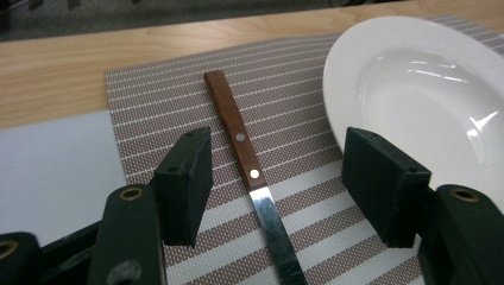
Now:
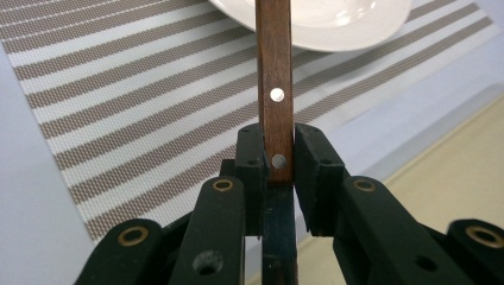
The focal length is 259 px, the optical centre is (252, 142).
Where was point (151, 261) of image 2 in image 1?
on the gripper
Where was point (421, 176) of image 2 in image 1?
out of view
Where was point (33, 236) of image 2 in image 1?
out of view
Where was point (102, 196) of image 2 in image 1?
out of view
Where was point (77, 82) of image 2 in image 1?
[207, 273]
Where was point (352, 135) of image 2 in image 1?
out of view
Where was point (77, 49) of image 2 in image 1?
[207, 224]
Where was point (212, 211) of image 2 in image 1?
on the gripper
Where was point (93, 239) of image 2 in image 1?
out of view
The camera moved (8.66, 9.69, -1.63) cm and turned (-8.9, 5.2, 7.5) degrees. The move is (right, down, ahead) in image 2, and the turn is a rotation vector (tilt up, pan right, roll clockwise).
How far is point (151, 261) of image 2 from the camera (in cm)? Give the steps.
Match in image 1: it moves with the camera, so can't triangulate
Depth ≈ 5.4 cm
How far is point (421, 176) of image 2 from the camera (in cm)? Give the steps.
Match in image 1: out of view, so can't triangulate
Depth ≈ 20.1 cm
